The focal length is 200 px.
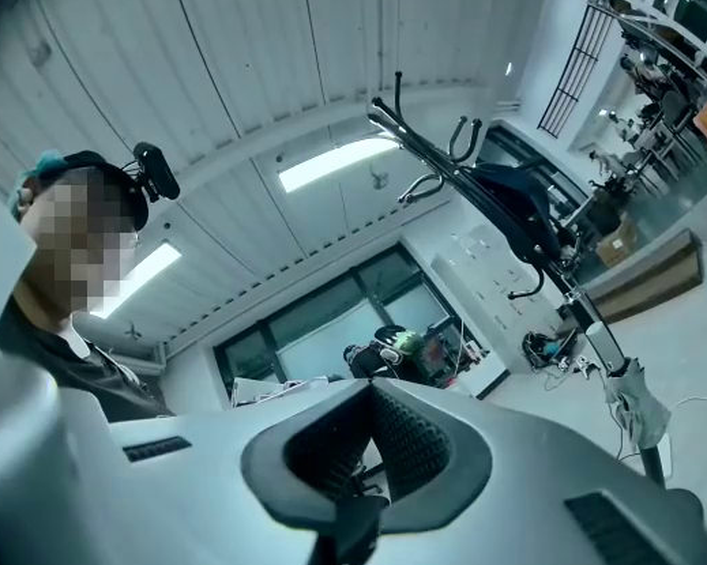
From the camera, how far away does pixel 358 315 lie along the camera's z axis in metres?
3.018

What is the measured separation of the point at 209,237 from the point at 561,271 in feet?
7.803

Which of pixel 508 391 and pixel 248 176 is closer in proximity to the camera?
pixel 248 176

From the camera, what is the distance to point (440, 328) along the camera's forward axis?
266.2 centimetres

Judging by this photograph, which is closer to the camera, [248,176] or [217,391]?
[248,176]

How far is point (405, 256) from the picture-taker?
324.9cm

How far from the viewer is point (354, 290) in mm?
3189

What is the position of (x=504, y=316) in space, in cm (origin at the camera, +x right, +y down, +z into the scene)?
(170.1, 39.8, 196.9)

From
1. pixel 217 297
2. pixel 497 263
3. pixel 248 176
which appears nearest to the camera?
pixel 248 176

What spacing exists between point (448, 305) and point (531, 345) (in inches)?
48.45

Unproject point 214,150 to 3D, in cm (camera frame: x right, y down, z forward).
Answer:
(-104.0, -95.6, 121.7)

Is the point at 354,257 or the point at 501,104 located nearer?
the point at 354,257

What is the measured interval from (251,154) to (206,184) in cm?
47.5

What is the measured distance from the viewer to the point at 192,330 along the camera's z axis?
8.654 ft

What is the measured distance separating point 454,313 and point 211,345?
3688mm

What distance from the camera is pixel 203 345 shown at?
269.4 cm

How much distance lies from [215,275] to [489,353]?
11.483 feet

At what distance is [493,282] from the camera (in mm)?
2135

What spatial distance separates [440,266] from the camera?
8.194 feet

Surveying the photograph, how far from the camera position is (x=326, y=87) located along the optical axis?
1.208m

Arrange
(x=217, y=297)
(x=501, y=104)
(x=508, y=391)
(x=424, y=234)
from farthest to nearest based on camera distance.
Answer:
(x=501, y=104) > (x=424, y=234) > (x=217, y=297) > (x=508, y=391)

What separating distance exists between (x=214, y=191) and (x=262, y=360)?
2334 mm

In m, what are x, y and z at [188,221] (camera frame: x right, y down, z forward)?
(-1.453, -0.523, 1.526)
